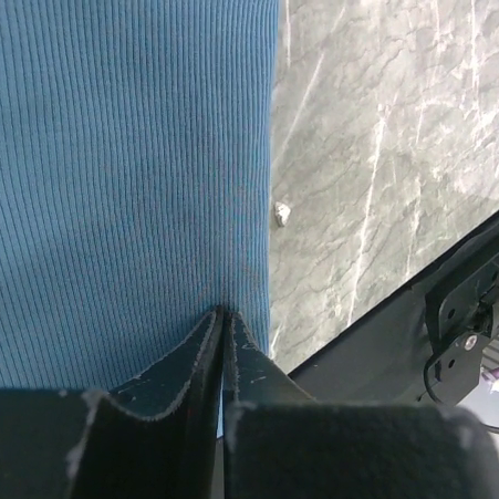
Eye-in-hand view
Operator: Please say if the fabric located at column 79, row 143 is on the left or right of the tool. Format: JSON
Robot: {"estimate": "left"}
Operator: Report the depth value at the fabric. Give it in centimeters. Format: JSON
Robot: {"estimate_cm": 11.2}
